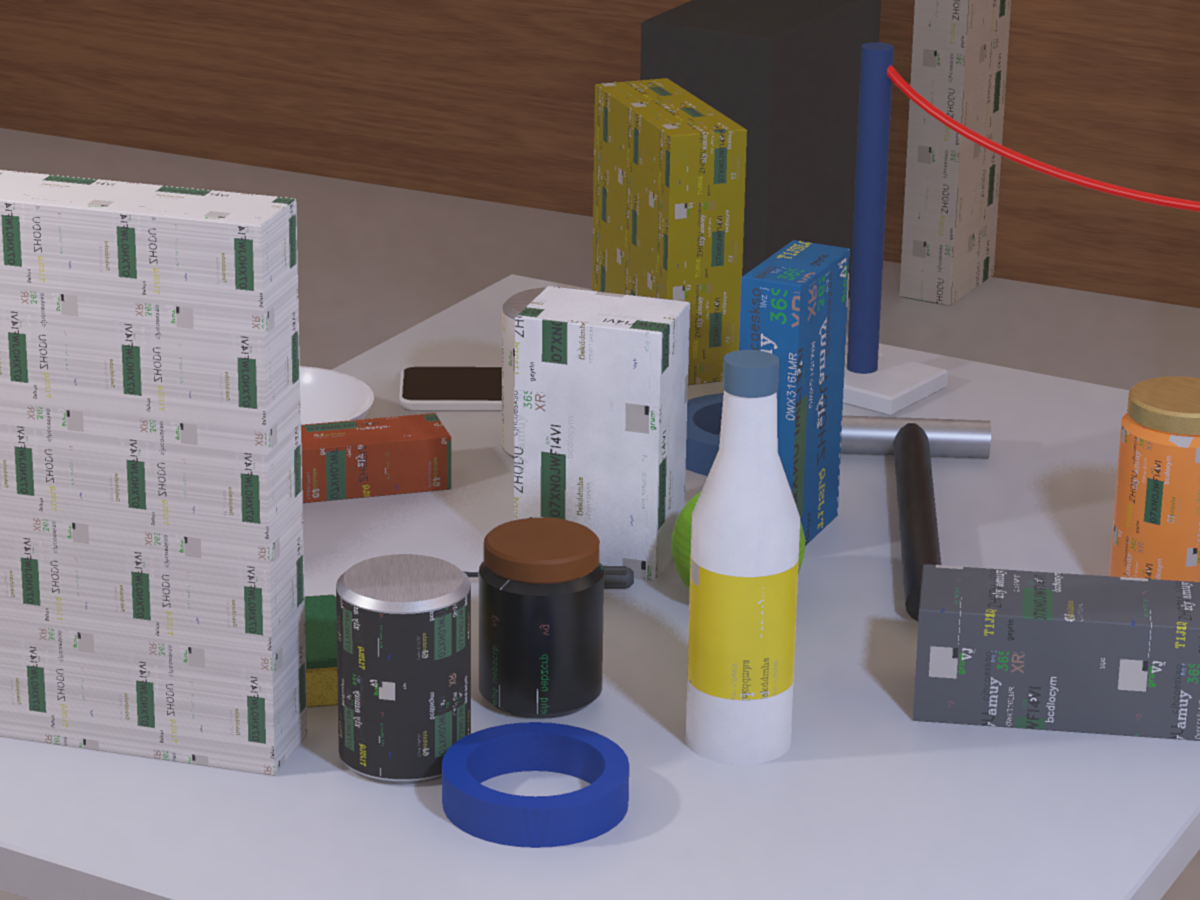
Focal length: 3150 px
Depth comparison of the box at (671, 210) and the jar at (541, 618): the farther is the box.
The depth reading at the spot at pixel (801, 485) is 2.03m.
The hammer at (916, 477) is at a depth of 2.11m.
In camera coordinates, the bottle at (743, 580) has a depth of 1.73m.
